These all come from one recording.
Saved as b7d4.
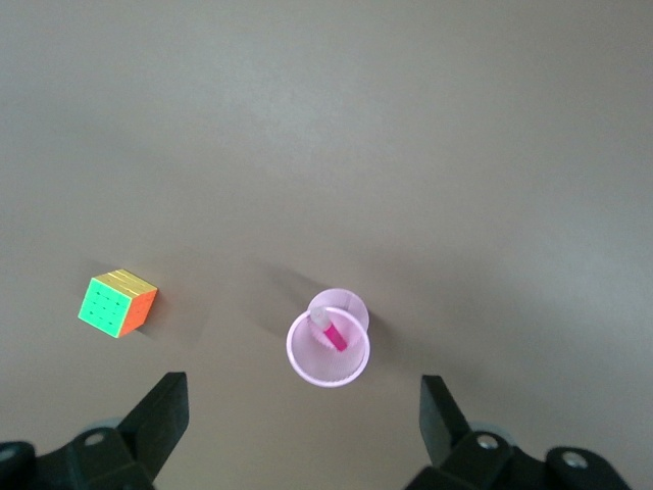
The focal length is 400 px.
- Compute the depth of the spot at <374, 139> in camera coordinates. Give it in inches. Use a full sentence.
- The distance from the camera to the spot at <374, 139> is 19.1 inches.
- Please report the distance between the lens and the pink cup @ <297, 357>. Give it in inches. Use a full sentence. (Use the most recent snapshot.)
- The camera sees the pink cup @ <297, 357> at a depth of 17.6 inches.
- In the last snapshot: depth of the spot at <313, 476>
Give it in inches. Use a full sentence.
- Along the camera's viewing axis, the spot at <313, 476> is 22.0 inches out.
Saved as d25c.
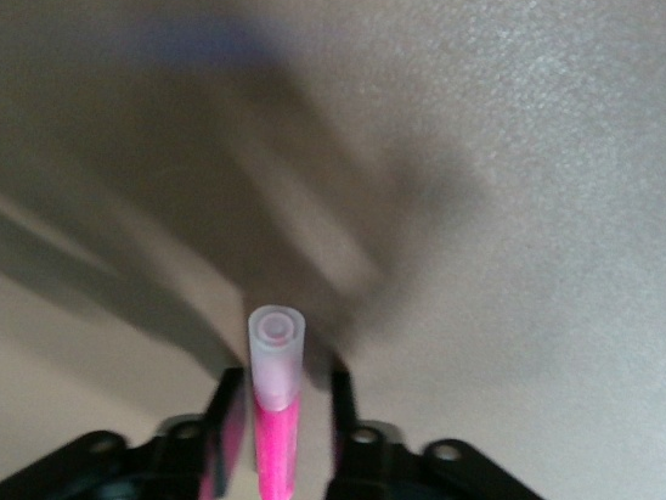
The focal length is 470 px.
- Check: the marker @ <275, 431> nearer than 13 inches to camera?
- yes
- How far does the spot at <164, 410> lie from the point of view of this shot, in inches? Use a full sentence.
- Seen from the camera, the spot at <164, 410> lies at a depth of 7.1 inches.
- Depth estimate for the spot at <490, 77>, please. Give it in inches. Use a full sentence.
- Measured from the camera, the spot at <490, 77> is 3.3 inches away.
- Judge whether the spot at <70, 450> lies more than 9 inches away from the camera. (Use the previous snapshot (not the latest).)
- no
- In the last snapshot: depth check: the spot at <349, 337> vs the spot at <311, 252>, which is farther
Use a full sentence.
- Given the spot at <349, 337> and the spot at <311, 252>, the farther one from the lens is the spot at <349, 337>.
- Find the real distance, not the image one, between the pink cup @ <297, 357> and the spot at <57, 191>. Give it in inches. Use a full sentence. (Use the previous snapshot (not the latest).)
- Taking depth into account, the pink cup @ <297, 357> and the spot at <57, 191> are 16.2 inches apart.
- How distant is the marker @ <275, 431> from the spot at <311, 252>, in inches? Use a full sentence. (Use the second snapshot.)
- The Euclidean distance from the spot at <311, 252> to the marker @ <275, 431> measures 2.9 inches.
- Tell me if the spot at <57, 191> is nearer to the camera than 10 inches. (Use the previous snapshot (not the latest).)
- no
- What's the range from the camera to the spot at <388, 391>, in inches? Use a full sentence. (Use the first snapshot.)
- Measured from the camera, the spot at <388, 391> is 20.7 inches away.
